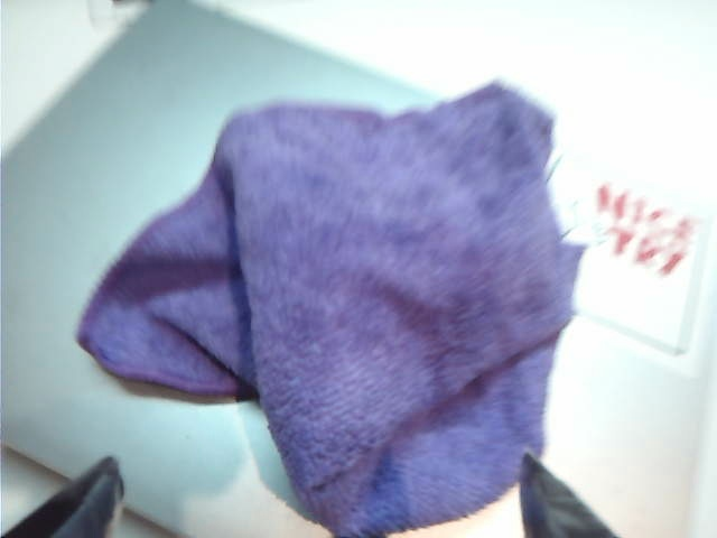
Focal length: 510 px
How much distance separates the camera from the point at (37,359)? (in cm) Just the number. 19.7
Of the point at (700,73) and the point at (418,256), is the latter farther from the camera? no
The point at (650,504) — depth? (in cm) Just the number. 19.1
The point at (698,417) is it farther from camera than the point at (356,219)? yes
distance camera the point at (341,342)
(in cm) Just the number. 14.4
